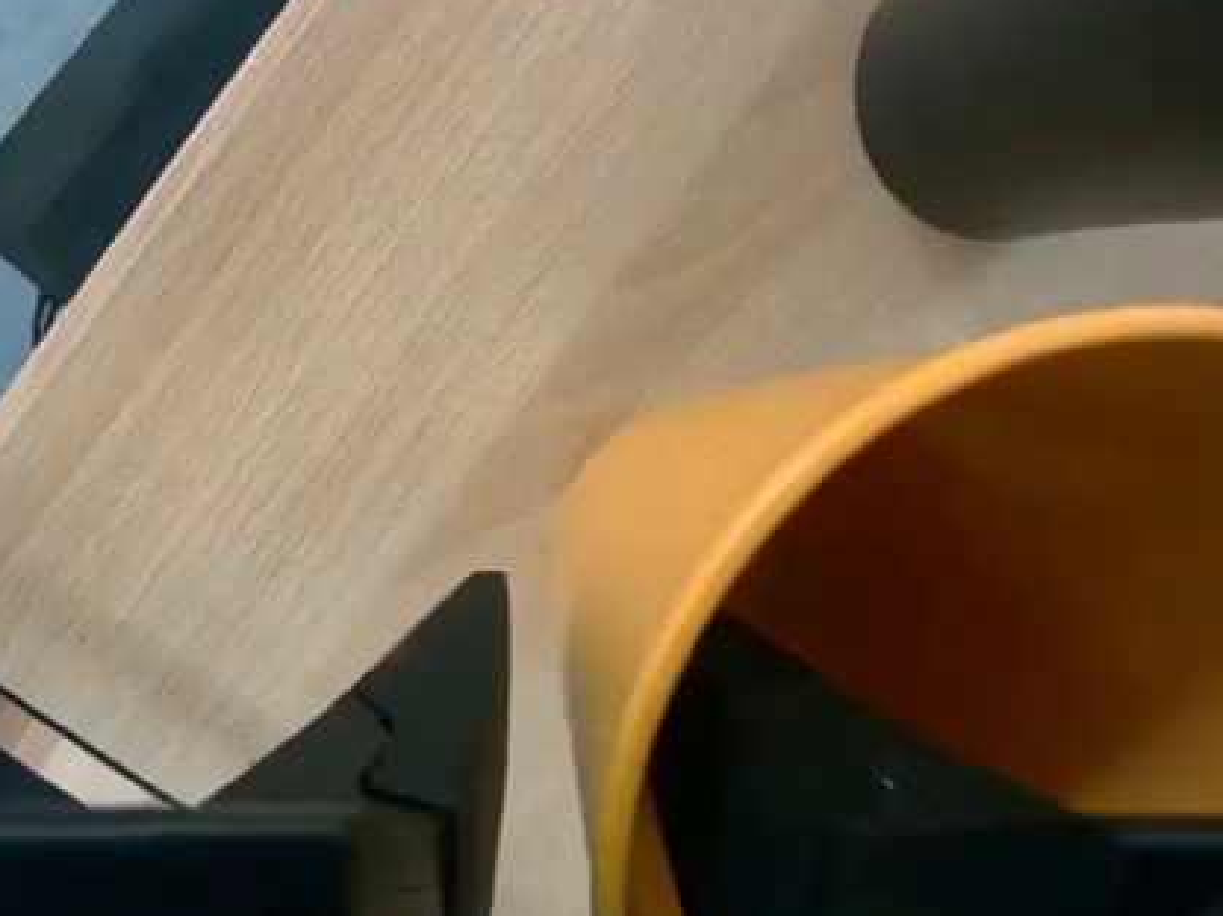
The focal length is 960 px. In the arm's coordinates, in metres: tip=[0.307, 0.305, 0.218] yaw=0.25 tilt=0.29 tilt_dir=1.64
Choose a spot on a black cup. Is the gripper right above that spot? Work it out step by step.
Black cup: pixel (1144, 66)
Where the gripper would land: (529, 526)
Gap right in the picture: about 0.071 m
Gap up in the picture: about 0.067 m
Picture right, in the arm's axes = (cos(yaw), sin(yaw)) = (cos(0.25), sin(0.25)) = (0.969, 0.247)
Picture up, in the arm's axes = (-sin(yaw), cos(yaw)) = (-0.247, 0.969)
Move = gap right * picture right + gap up * picture up = 0.071 * (0.969, 0.247) + 0.067 * (-0.247, 0.969) = (0.052, 0.082) m
Goal = tip + move = (0.307, 0.305) + (0.052, 0.082) = (0.359, 0.387) m
Length of the move = sqrt(0.052^2 + 0.082^2) = 0.097 m
Lined up (within 0.02 m)? 0.097 >= 0.02, so no
